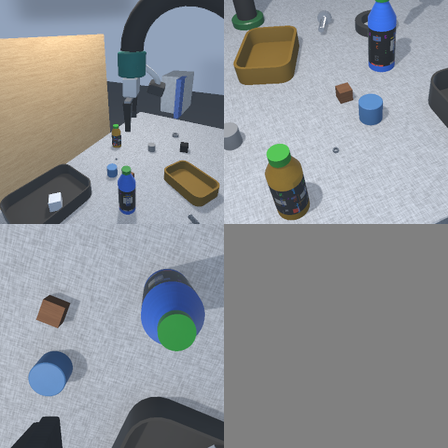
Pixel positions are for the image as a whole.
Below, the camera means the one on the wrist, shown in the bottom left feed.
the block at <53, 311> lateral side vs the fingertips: Left.
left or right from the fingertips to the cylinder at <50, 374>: Left.
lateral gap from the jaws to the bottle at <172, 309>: Left: 0.3 cm.
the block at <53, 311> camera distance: 39.7 cm.
